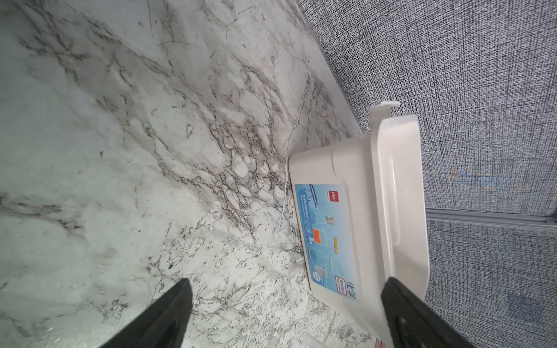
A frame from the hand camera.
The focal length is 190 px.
Exercise: find the lateral displacement from the fingertips to the smooth white plastic bin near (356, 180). Answer in a sentence.
The lateral offset of the smooth white plastic bin from the gripper fingertips is 0.095 m to the right.
Compute the distance along the gripper's forward axis from the finger tips to the smooth white plastic bin. Answer in a sentence.
Looking down the gripper's axis, the fingertips are behind the smooth white plastic bin by 0.165 m.
